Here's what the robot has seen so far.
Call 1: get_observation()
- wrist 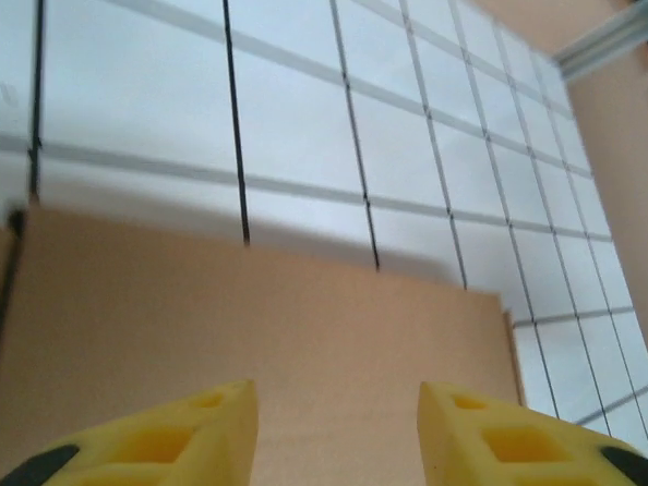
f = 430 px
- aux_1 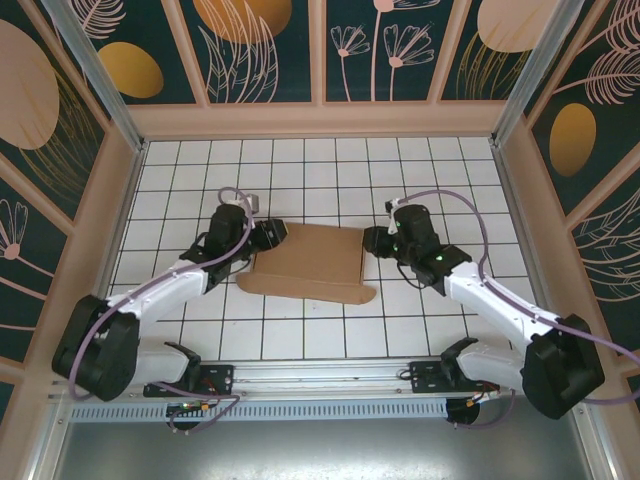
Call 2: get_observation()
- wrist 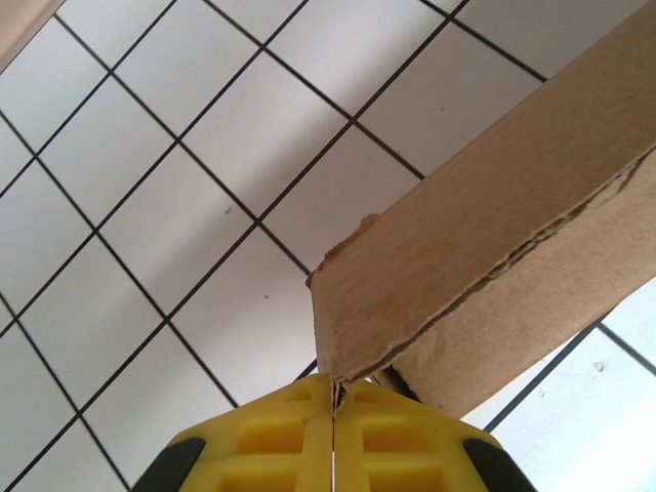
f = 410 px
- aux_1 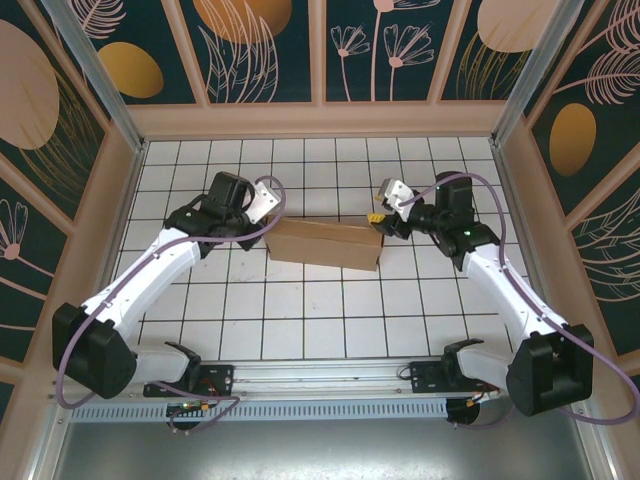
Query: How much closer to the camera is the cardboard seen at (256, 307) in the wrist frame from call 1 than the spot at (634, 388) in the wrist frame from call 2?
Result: 4.8 centimetres
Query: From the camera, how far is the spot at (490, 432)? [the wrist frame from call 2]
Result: 23.7 centimetres
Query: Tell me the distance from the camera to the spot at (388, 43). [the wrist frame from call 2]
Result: 29.3 centimetres
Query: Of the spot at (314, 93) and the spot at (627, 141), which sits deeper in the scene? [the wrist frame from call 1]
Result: the spot at (627, 141)
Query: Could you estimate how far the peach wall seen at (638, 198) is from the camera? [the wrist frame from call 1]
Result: 64.7 centimetres
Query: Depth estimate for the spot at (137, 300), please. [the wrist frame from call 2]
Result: 30.7 centimetres
